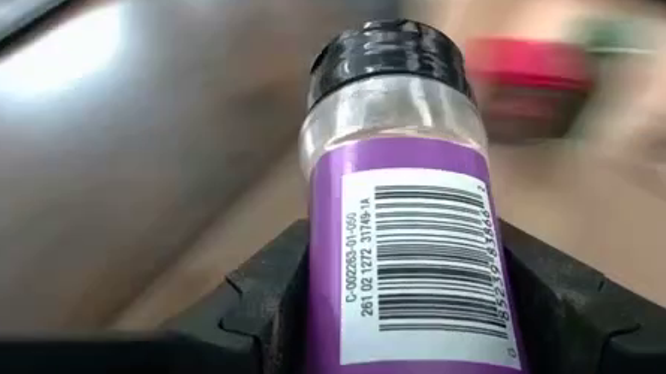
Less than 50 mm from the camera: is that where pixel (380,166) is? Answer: No.
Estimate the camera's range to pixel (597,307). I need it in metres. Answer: Estimated at 0.066 m.
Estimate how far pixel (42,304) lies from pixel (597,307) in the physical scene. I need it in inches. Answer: It's about 14.9 in.
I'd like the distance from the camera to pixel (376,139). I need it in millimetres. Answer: 93 mm from the camera.
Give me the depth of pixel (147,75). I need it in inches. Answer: Approximately 18.6 in.
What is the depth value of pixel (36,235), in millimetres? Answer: 380 mm or so.
